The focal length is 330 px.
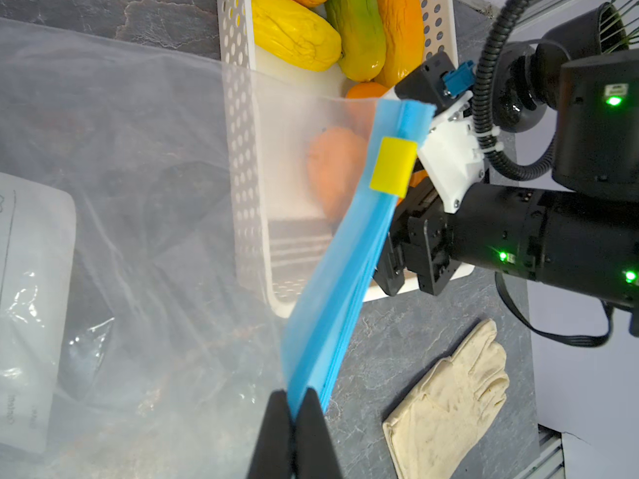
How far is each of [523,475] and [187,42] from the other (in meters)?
0.754

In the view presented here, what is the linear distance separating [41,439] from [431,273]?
0.954 feet

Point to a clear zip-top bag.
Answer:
(64, 186)

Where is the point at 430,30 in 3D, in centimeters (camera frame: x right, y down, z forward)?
(12.6, -22.7, 38.6)

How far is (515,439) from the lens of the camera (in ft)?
1.909

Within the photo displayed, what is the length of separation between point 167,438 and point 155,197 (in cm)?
18.7

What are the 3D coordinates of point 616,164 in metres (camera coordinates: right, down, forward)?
(0.129, -0.032, 0.160)

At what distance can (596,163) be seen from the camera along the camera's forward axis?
164 millimetres

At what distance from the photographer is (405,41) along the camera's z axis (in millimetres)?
366

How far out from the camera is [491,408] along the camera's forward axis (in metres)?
0.527

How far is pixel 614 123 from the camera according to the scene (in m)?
0.155

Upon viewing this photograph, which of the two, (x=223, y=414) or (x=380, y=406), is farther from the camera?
(x=380, y=406)

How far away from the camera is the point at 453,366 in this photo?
0.474 meters

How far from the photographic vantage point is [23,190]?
0.213 m

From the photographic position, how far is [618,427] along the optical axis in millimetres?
603

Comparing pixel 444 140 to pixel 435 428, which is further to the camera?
pixel 435 428

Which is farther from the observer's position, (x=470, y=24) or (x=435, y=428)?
(x=470, y=24)

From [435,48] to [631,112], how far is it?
282 millimetres

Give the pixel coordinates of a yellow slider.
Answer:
[394,167]
